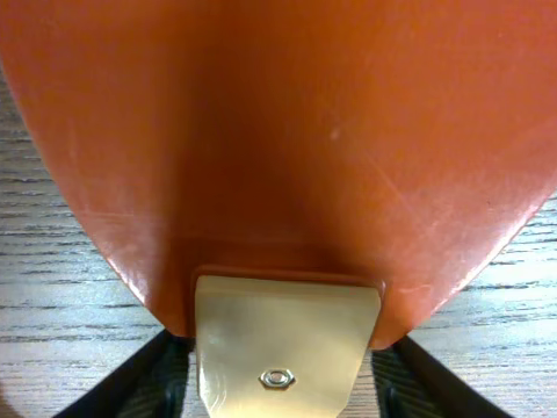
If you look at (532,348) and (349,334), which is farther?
(532,348)

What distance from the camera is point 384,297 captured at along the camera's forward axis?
2.98 inches

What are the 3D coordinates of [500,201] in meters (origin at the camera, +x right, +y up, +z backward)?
(0.041, 0.001, -0.068)

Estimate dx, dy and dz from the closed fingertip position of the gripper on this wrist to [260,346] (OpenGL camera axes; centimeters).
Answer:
(-0.4, 0.5, 1.7)

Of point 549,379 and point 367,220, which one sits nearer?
point 367,220

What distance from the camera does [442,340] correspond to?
0.096 meters

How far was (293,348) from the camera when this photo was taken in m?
0.078

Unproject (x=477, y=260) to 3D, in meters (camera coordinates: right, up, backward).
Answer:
(0.039, -0.010, -0.073)

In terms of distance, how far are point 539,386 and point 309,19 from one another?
0.115 m

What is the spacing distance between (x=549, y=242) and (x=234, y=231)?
6.8 cm

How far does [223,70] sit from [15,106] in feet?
0.133

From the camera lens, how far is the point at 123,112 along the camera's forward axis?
0.204 feet

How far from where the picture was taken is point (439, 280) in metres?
0.075

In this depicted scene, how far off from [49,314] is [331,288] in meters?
0.072

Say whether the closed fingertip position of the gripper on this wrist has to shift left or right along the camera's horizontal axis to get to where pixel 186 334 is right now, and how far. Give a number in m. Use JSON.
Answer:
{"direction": "left", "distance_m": 0.021}

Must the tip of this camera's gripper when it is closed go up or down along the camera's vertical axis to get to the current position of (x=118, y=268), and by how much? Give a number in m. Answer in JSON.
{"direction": "up", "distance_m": 0.022}

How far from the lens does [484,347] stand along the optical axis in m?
0.097

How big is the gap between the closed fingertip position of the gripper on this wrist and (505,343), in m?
0.058

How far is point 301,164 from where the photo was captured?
0.065 metres

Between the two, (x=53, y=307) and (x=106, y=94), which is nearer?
(x=106, y=94)

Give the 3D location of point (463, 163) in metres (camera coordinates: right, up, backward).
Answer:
(0.032, 0.008, -0.064)

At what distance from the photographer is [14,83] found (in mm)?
61

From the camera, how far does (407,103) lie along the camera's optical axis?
2.38 inches

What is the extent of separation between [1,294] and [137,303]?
3.3cm

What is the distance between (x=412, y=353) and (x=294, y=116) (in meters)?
0.051
